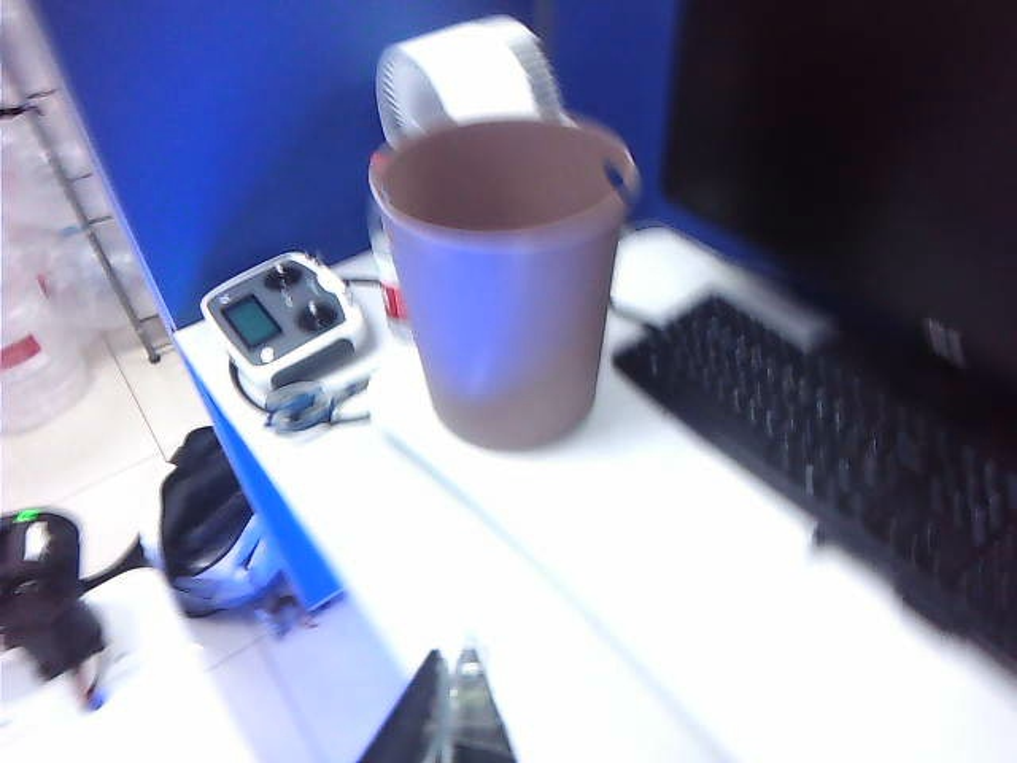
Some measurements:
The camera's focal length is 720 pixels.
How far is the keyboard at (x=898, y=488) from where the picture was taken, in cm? Depth: 59.9 centimeters.
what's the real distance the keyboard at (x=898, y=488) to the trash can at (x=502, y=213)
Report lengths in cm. I get 41.9 centimeters.
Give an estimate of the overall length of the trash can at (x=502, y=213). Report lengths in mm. It's about 280 millimeters long.
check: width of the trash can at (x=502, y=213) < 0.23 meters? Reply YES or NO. YES
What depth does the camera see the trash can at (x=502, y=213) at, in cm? Estimated at 68.3 centimeters.
